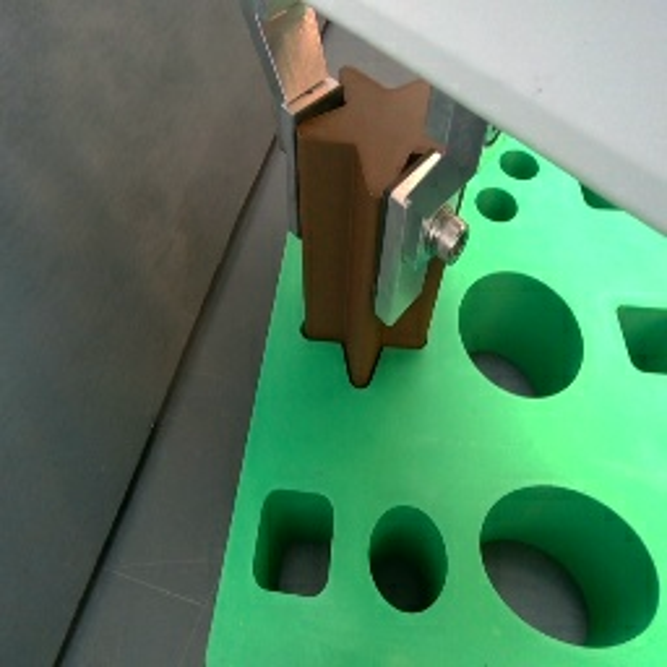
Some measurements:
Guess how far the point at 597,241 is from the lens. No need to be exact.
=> 8 in
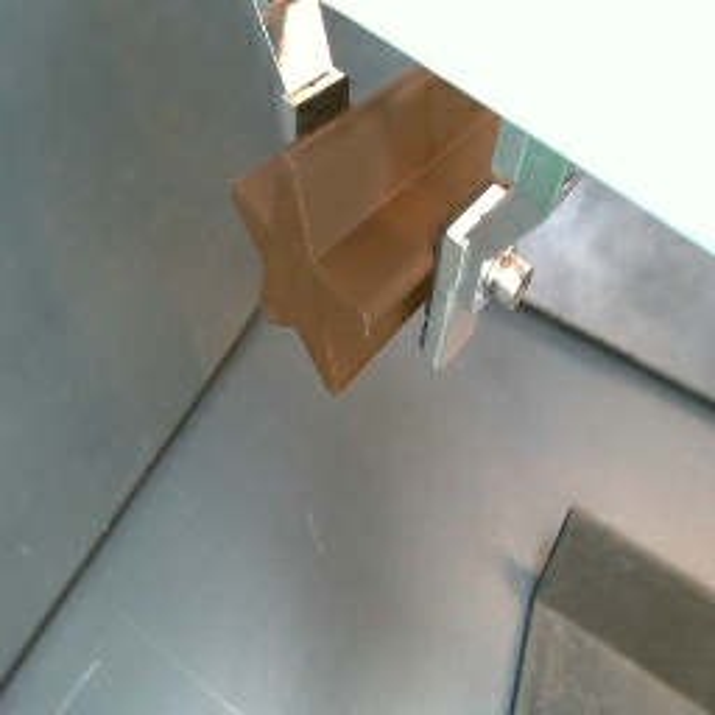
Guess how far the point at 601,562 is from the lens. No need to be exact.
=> 8 in
